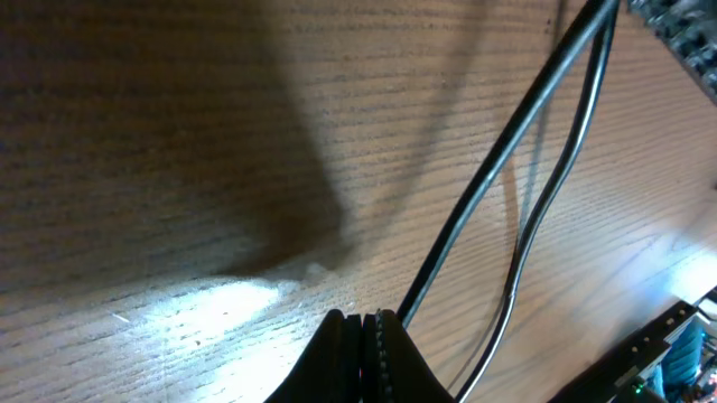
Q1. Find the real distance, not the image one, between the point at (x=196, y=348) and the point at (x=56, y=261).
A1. About 1.6 inches apart.

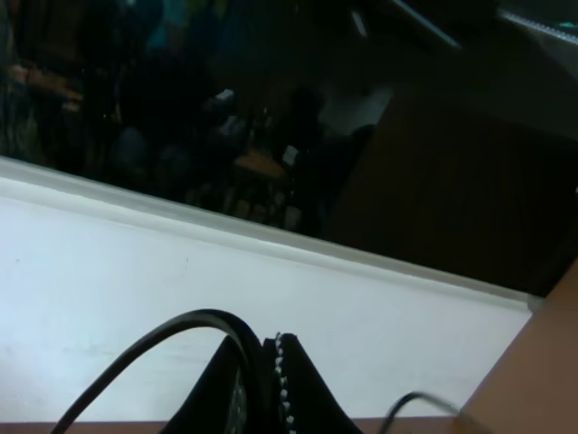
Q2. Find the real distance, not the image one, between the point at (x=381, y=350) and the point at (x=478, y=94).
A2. About 20.6 inches apart.

